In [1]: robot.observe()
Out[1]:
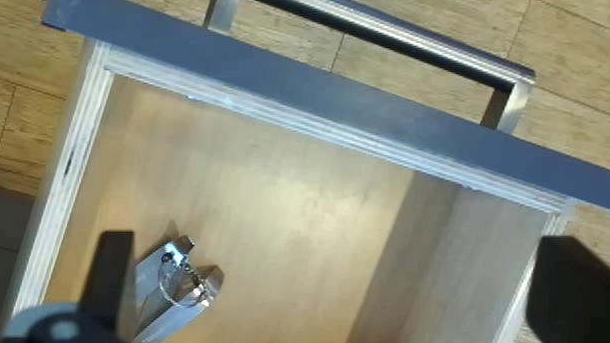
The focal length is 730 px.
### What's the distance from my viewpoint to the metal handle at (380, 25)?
36.4 centimeters.

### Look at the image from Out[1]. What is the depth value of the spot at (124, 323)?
The spot at (124, 323) sits about 13.4 centimeters away.

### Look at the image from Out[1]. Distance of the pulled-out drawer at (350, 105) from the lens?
Roughly 33.4 centimeters from the viewpoint.

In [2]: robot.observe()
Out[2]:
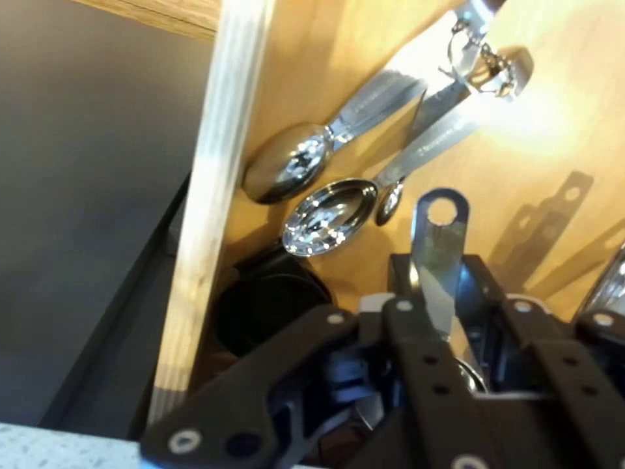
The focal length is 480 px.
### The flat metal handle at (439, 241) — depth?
Roughly 15.7 centimeters from the viewpoint.

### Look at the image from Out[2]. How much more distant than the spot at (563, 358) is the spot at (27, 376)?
I'd say 8.2 centimeters.

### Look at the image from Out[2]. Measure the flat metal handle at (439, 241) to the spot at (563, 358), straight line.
It's about 6.7 centimeters.

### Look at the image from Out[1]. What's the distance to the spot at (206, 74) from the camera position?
Estimated at 30.9 centimeters.

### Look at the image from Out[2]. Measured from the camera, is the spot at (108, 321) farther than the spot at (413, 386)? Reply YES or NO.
YES.

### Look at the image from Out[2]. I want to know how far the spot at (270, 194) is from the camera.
I'd estimate 22.6 centimeters.

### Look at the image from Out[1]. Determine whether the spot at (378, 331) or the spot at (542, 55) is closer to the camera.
The spot at (378, 331) is closer to the camera.

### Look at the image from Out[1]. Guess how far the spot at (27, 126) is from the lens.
109.7 centimeters from the camera.

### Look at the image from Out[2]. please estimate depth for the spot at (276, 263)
Somewhere near 24.0 centimeters.

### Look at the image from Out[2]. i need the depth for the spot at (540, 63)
21.0 centimeters.

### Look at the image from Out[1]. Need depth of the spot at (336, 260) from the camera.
It's 47.6 centimeters away.

